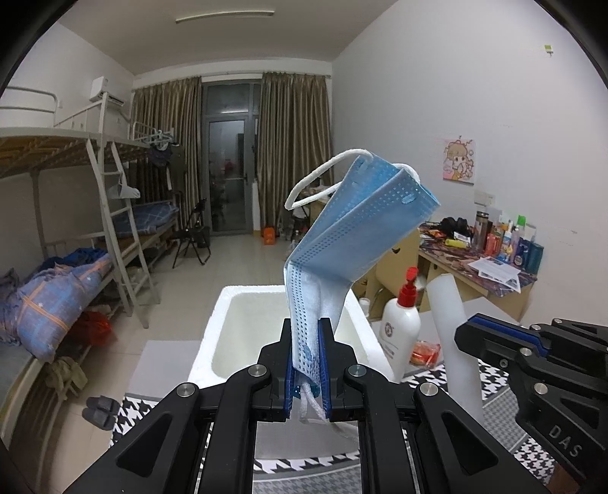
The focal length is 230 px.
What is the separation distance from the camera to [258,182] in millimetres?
3435

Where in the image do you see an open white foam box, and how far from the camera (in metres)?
(236, 327), 0.279 metres

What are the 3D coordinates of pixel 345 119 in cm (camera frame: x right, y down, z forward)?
(56.9, -207.1, 285.7)

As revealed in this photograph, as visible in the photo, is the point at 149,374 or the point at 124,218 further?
the point at 124,218

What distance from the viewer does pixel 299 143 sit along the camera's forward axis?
3324mm

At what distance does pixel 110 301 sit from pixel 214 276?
1161 mm

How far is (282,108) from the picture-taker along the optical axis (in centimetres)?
304.8

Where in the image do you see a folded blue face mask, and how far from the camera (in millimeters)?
(357, 228), 118 millimeters

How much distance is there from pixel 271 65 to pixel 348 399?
422.1cm

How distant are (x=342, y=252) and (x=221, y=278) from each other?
7.813 ft

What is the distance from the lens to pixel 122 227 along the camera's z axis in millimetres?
2206

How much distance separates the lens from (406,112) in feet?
5.343

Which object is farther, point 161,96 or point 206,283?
point 161,96

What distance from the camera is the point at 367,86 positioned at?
6.960 feet

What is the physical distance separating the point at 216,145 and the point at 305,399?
3.945 metres

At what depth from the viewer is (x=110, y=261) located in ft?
4.259

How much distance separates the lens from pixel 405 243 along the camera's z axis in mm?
1095

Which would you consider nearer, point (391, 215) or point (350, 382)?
point (350, 382)

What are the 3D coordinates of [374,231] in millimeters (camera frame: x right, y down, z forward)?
(36, -17, 118)
